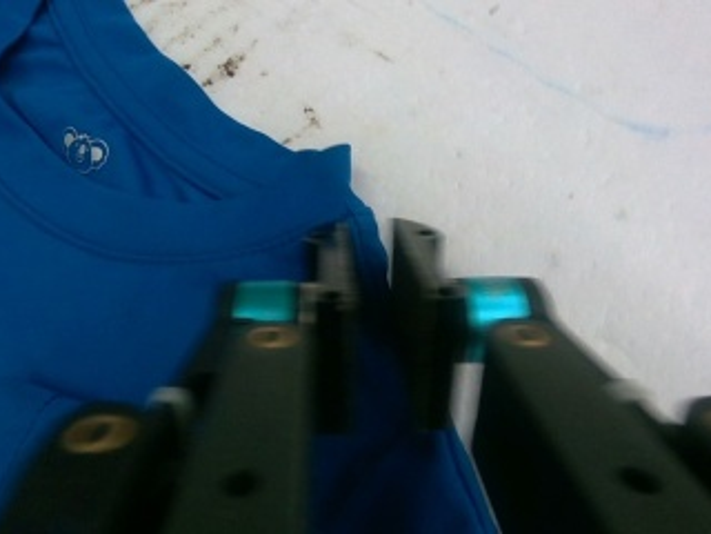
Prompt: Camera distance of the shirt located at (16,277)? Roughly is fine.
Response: ~4 in

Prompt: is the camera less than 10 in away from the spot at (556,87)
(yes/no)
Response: yes

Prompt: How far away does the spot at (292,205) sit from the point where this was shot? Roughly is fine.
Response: ~4 in

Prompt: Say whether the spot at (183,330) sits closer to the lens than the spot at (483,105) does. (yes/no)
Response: yes

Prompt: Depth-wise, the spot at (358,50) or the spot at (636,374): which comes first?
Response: the spot at (636,374)

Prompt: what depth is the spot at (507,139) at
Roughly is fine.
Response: ~5 in

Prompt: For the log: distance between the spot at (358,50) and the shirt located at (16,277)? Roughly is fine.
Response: ~4 in

